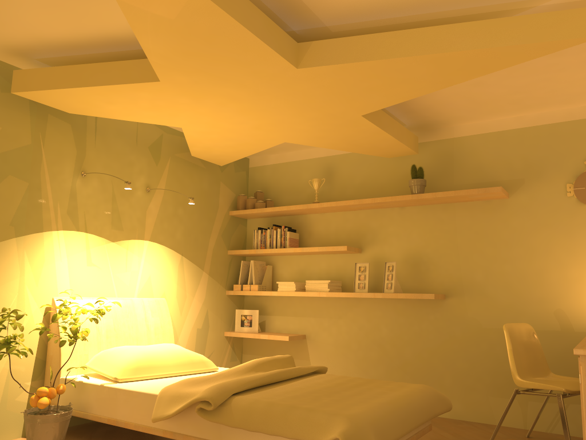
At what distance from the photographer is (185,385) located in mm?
2785

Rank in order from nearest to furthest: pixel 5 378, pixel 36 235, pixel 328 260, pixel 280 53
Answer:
pixel 280 53, pixel 5 378, pixel 36 235, pixel 328 260

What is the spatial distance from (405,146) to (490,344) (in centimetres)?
169

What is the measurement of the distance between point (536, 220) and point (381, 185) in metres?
1.33

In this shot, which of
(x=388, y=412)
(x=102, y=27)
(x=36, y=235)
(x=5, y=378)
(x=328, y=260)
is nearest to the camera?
(x=388, y=412)

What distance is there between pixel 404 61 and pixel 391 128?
1247mm

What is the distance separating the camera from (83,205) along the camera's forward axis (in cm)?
374

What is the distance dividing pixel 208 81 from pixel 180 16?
68 centimetres

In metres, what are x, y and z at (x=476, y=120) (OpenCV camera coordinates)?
(1.51, -0.82, 4.18)

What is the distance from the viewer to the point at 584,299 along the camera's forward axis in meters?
3.66

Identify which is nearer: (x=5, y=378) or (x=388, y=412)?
(x=388, y=412)

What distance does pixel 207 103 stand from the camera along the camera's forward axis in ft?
10.8

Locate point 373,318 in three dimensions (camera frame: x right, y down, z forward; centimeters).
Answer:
(72, 87, 449)

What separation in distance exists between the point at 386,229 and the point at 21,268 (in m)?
2.90

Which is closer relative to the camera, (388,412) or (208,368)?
(388,412)

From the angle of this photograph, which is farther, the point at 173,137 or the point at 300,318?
the point at 300,318

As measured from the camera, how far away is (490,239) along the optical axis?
4059 millimetres

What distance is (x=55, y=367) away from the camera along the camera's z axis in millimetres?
3318

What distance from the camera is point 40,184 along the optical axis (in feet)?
11.4

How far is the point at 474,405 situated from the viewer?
3.95m

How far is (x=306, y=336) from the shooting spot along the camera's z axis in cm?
483

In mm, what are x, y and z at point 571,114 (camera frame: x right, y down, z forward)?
(2124, -805, 3871)

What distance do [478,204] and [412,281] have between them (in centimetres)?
83
